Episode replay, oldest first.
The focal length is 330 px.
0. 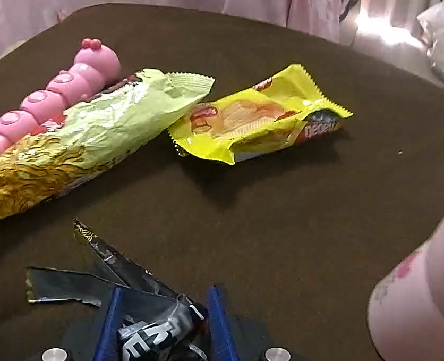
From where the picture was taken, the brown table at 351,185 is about 189 mm away.
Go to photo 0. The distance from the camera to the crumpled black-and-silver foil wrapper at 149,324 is 105 mm.
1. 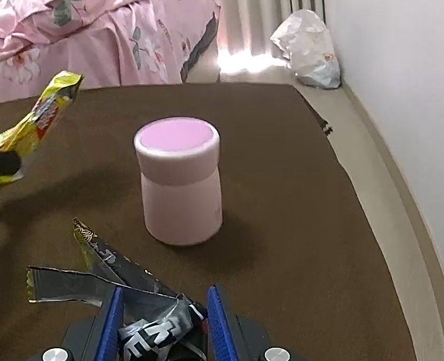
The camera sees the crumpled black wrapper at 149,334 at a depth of 95 mm.
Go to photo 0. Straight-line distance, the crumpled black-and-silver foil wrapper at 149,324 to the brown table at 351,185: 142 mm.
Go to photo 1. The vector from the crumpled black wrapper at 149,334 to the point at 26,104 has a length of 473 mm.
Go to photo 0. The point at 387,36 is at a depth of 1690 mm.
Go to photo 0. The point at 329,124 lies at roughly 202 mm from the camera.
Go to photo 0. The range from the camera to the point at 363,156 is 210 mm.
